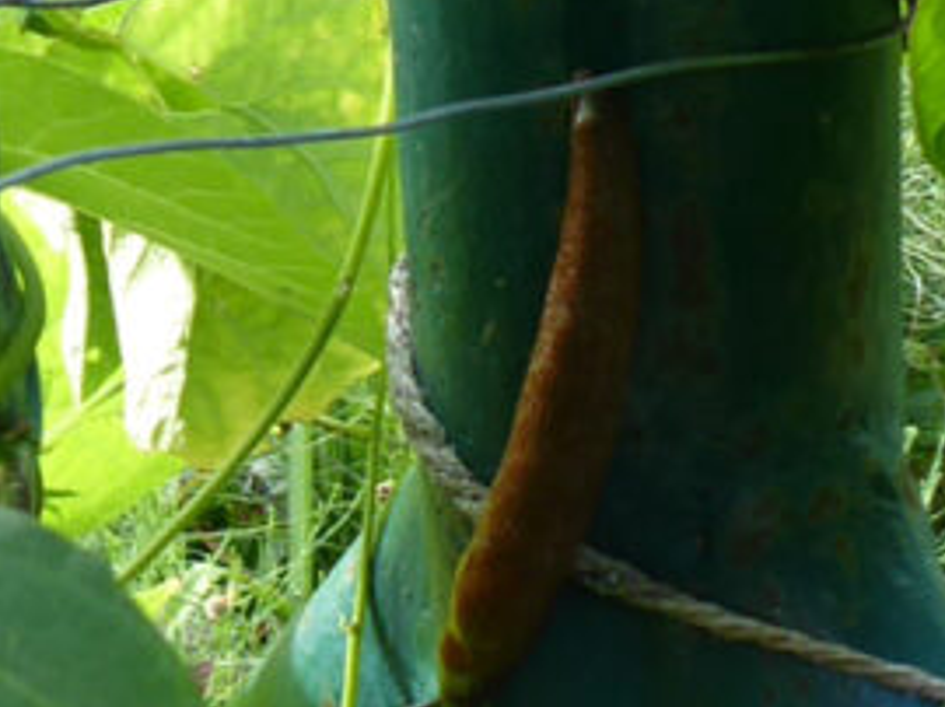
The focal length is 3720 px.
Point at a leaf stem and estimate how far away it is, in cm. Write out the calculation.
Location: (292, 379)
Opposite edges: (127, 582), (390, 138)
Span in the image = √((390 - 127)² + (582 - 138)²) = 516 px
Physical span ≈ 9.6 cm
Distance = focal length · physical span / span in the image = 3720 · 9.6 / 516 = 69.2 cm
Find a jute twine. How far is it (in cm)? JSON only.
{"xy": [652, 589], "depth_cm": 59.2}
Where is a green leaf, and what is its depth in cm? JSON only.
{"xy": [218, 190], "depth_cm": 65.8}
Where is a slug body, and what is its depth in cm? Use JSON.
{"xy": [551, 425], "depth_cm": 58.4}
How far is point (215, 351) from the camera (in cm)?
73.6
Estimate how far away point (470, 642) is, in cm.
60.3
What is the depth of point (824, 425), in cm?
59.3
